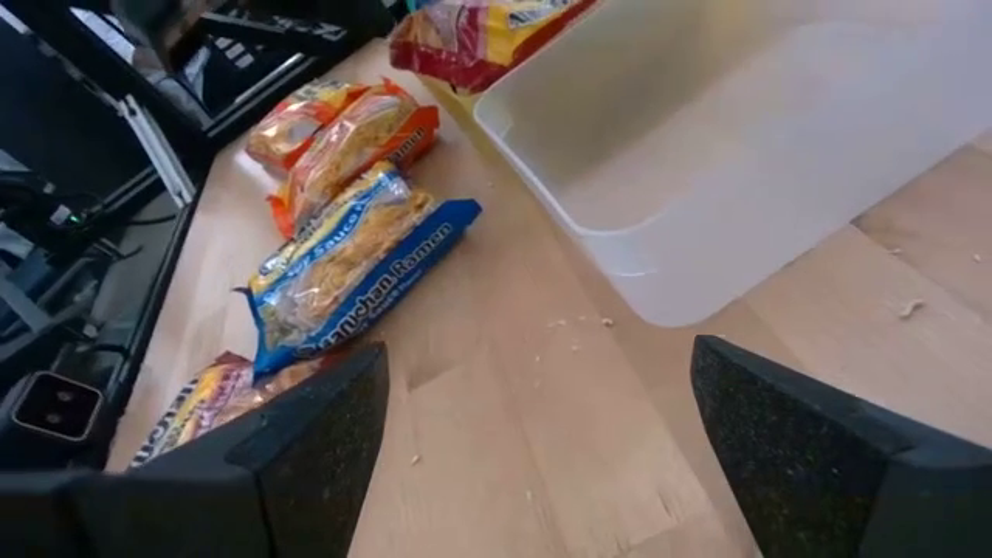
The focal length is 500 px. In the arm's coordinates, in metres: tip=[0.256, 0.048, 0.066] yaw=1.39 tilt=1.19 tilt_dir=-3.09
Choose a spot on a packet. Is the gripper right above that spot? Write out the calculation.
Packet: at (343, 272)
Where the gripper would land: (652, 486)
Offset right in the image ~ -0.126 m
Offset up in the image ~ 0.124 m
Image right, in the arm's axes = (cos(yaw), sin(yaw)) = (cos(1.39), sin(1.39)) = (0.180, 0.984)
Image up, in the arm's axes = (-sin(yaw), cos(yaw)) = (-0.984, 0.180)
Move = offset right * image right + offset up * image up = -0.126 * (0.180, 0.984) + 0.124 * (-0.984, 0.180) = (-0.145, -0.102) m
New position = tip + move = (0.256, 0.048) + (-0.145, -0.102) = (0.111, -0.054) m
Length of the move = sqrt((-0.145)**2 + (-0.102)**2) = 0.177 m
Lined up (within 0.02 m)? 0.177 >= 0.02, so no
